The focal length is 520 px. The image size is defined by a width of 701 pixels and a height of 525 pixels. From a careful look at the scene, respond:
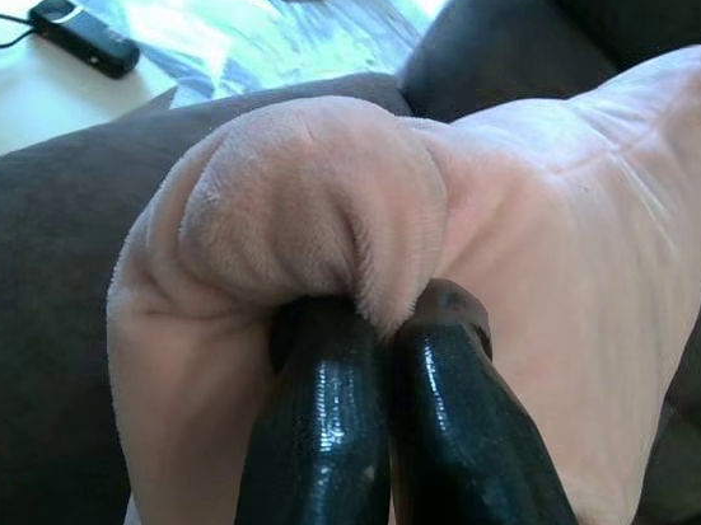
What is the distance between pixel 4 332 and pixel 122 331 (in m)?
0.142

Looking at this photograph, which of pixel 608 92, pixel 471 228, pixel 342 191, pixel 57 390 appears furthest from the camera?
pixel 608 92

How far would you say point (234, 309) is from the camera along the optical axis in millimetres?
89

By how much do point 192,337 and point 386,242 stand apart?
41 mm

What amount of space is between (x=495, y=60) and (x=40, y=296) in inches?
19.66

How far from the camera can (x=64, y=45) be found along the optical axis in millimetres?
635

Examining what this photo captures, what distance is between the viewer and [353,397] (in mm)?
62

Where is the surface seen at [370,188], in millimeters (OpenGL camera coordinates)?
(3, 11, -75)

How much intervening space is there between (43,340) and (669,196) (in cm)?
28.7

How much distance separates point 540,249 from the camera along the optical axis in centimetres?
12.9

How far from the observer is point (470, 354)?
0.069 m

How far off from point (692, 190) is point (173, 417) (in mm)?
282

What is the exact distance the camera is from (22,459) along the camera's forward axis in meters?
0.184

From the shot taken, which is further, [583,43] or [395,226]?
[583,43]

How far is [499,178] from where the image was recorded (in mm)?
128

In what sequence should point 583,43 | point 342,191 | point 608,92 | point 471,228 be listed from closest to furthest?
1. point 342,191
2. point 471,228
3. point 608,92
4. point 583,43

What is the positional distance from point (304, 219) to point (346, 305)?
0.048ft

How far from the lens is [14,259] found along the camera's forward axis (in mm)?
214

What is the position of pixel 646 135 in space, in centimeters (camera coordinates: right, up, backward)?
(15.0, 6.5, -26.4)

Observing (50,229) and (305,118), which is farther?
(50,229)

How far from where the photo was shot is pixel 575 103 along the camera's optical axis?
28.6cm

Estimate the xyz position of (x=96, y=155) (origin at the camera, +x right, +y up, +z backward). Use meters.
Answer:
(-0.139, 0.059, -0.277)

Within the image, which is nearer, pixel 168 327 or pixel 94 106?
pixel 168 327
